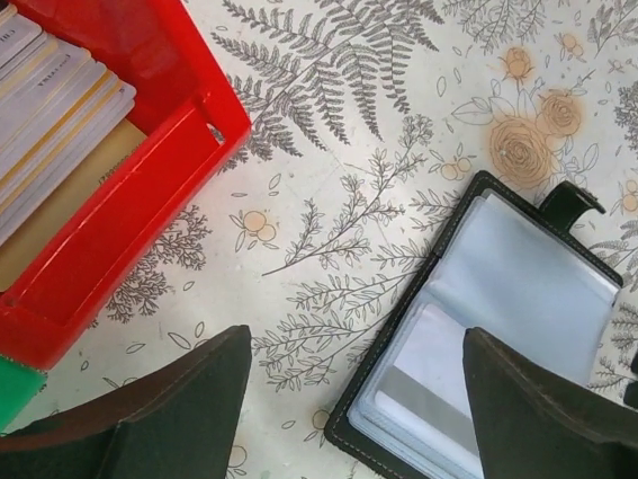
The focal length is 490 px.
Does 4 cm of forward motion undershoot the red bin @ x=138, y=34, in terms of where the gripper's fingertips end up? -> Yes
In comparison with the card holder @ x=510, y=278, is the red bin @ x=138, y=34 positioned left or right in the photo? -> Left
The direction from the red bin @ x=138, y=34 to the card holder @ x=510, y=278 in the image: down or up? -> Down
